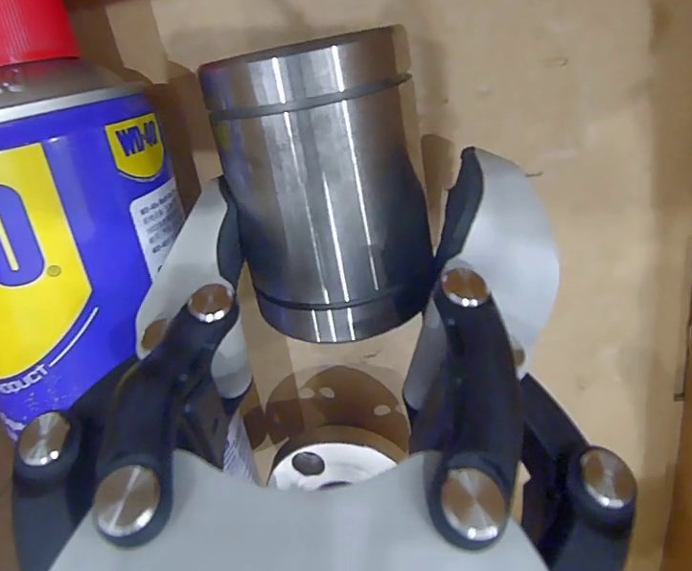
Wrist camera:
(1) Find the distance between the round metal flange near x=348, y=463 and the camera.
Solution: 0.173 meters
(2) Depth estimate for the steel cylinder near x=316, y=178, please.
Solution: 0.094 meters
(3) What depth does the camera see the spot at pixel x=498, y=377 at?
Solution: 0.078 meters
(4) Tell me the distance between the camera and the spot at pixel x=617, y=403.
Solution: 0.182 meters
